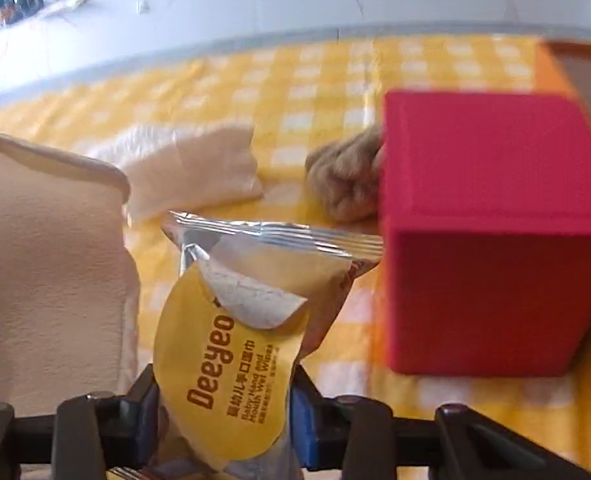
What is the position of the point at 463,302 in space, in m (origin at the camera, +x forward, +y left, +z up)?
(0.211, -0.077, -0.027)

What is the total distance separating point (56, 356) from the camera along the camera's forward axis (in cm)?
16.1

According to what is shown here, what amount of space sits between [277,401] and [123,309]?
0.10 metres

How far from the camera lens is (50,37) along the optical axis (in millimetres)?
1720

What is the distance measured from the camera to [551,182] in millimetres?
199

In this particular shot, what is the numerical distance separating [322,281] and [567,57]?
0.973 feet

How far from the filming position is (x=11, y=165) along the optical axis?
17.8 centimetres

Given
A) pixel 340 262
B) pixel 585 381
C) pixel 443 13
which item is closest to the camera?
pixel 340 262

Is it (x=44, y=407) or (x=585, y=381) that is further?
(x=585, y=381)

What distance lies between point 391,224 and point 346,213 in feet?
0.43

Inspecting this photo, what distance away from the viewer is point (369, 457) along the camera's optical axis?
73mm

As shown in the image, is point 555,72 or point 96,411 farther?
point 555,72

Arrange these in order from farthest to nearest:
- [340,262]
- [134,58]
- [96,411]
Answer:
[134,58]
[340,262]
[96,411]

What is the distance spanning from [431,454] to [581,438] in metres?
0.19

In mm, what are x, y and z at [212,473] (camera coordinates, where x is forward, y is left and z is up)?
(106, 19, -56)

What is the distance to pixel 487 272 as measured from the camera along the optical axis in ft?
0.64

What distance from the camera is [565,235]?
176mm

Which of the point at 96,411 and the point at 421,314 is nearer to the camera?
the point at 96,411

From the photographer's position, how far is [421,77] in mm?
500

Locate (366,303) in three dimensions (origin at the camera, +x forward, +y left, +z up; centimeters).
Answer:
(30.9, -4.6, -4.0)

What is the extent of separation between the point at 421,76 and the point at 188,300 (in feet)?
1.51

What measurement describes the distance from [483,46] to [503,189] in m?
0.43

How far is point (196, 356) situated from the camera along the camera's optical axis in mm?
115
